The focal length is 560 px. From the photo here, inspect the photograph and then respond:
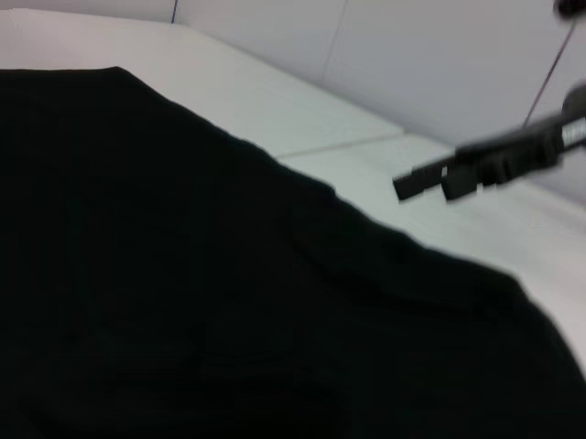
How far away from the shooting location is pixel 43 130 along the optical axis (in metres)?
0.54

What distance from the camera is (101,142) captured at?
55.1cm

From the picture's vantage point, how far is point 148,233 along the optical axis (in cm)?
43.0

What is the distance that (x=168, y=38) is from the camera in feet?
3.44

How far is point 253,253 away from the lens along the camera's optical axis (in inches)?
17.61

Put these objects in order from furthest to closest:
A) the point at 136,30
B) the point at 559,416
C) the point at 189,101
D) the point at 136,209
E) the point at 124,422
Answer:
the point at 136,30 > the point at 189,101 > the point at 136,209 > the point at 559,416 > the point at 124,422

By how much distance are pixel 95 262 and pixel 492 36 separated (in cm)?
74.7

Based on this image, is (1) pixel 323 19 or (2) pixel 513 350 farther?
(1) pixel 323 19

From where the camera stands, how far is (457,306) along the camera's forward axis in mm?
460

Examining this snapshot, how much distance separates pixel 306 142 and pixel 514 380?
441mm

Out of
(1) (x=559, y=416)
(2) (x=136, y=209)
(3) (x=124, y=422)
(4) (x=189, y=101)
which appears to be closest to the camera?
(3) (x=124, y=422)

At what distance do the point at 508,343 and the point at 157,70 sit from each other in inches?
24.56

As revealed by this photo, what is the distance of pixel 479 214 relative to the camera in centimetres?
69.3

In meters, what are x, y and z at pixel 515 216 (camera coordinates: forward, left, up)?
(0.722, -0.294, 0.008)

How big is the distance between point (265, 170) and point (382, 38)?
1.624ft

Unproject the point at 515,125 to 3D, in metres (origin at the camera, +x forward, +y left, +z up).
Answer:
(0.889, -0.362, 0.153)

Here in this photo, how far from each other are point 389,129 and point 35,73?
1.793 feet

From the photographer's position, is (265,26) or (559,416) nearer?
(559,416)

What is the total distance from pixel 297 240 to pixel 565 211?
0.49 metres

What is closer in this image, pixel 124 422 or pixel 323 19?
pixel 124 422

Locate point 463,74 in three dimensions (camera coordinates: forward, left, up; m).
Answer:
(0.918, -0.289, 0.242)

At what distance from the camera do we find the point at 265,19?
43.47 inches

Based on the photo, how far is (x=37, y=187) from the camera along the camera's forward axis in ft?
1.46
